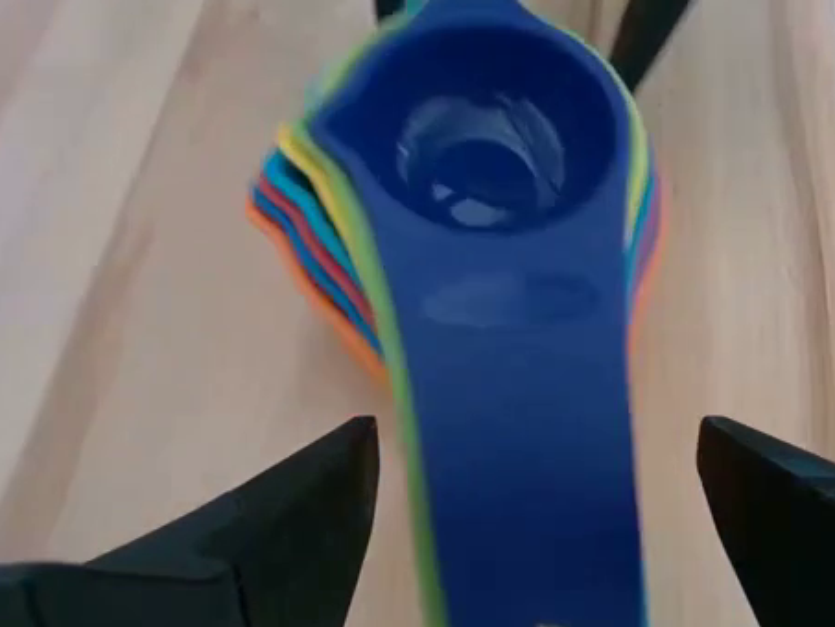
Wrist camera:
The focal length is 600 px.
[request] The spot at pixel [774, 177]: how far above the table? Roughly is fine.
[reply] 0 centimetres
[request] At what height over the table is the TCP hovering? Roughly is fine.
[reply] 6 centimetres
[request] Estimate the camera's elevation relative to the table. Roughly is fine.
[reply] 16 centimetres
